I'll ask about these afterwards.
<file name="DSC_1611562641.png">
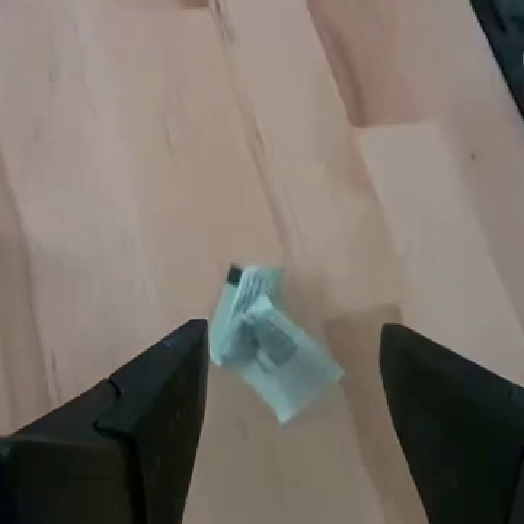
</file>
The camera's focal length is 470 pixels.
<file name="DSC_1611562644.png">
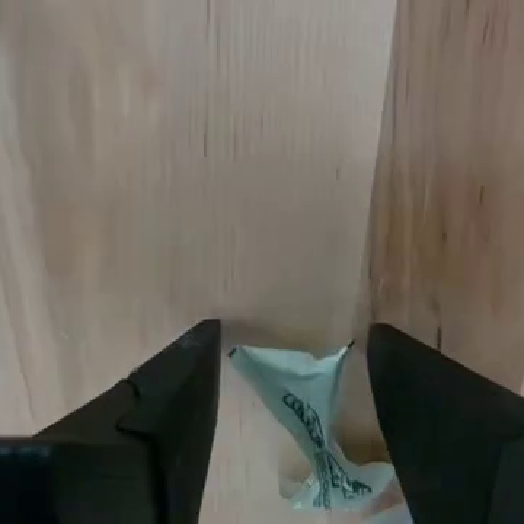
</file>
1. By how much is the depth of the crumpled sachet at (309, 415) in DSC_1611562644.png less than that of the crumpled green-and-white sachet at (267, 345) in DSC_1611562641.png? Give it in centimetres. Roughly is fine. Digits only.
4
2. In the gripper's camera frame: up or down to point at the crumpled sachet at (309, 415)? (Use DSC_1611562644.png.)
down
